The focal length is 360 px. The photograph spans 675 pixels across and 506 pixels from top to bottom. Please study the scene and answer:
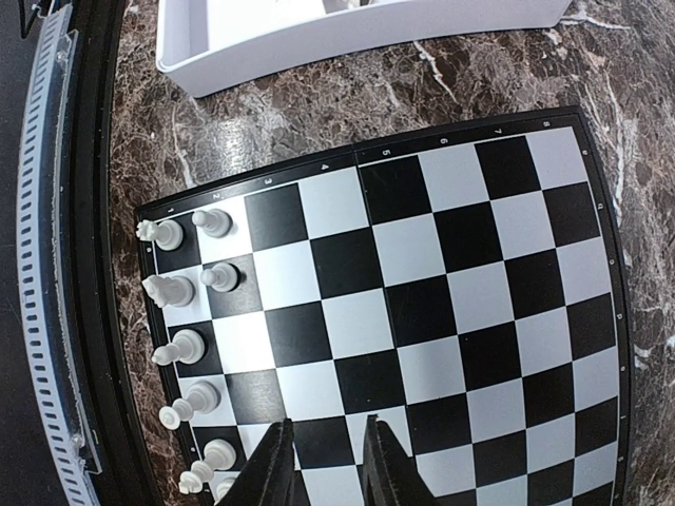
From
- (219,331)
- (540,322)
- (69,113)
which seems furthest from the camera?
(69,113)

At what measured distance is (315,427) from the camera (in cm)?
18.0

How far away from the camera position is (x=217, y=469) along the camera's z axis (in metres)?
0.189

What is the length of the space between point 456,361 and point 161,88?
262 mm

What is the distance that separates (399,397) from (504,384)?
57mm

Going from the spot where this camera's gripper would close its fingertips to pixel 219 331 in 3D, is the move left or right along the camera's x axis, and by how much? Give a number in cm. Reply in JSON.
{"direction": "left", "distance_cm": 6.0}

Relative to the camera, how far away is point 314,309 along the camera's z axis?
0.183m

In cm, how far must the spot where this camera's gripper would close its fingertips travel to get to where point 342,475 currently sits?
11.0

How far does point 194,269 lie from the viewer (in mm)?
196

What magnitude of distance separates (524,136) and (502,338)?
109 mm

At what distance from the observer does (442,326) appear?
17.3cm

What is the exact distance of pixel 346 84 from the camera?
204 millimetres

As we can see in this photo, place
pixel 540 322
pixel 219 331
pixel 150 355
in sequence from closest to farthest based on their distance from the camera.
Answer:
pixel 540 322, pixel 219 331, pixel 150 355

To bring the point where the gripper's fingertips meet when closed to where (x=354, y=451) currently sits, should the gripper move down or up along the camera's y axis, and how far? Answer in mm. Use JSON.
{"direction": "down", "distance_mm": 55}

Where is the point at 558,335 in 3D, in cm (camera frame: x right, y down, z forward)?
(12.3, 4.3, 16.2)

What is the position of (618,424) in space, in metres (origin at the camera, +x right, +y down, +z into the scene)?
(0.174, 0.102, 0.151)

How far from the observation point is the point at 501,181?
17.2cm

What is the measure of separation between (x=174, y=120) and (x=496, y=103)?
209 millimetres

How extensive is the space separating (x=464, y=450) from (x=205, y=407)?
144 mm

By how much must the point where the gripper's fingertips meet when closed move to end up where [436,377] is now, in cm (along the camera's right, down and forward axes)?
(5.5, 1.1, 7.8)

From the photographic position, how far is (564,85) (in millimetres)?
182

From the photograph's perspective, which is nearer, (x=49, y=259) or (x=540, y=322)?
(x=540, y=322)

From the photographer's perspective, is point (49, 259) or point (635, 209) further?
point (49, 259)

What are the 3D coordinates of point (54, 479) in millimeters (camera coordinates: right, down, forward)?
(-260, 214, 228)

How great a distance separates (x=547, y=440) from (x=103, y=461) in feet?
1.039

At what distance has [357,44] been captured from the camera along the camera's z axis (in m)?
0.196
